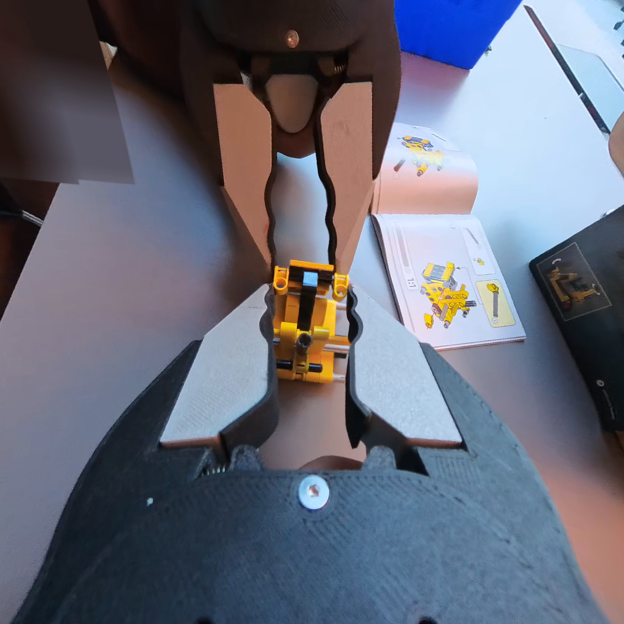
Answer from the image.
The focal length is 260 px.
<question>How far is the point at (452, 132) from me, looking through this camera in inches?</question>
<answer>11.4</answer>
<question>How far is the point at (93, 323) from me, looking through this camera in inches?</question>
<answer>6.0</answer>
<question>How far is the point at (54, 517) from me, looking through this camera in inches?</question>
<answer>4.7</answer>
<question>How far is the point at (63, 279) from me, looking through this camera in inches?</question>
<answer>6.2</answer>
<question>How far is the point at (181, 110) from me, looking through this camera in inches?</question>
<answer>9.0</answer>
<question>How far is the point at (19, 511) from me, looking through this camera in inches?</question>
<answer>4.7</answer>
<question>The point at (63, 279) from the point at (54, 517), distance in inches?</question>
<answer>4.9</answer>
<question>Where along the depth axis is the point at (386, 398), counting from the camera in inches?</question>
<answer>2.9</answer>
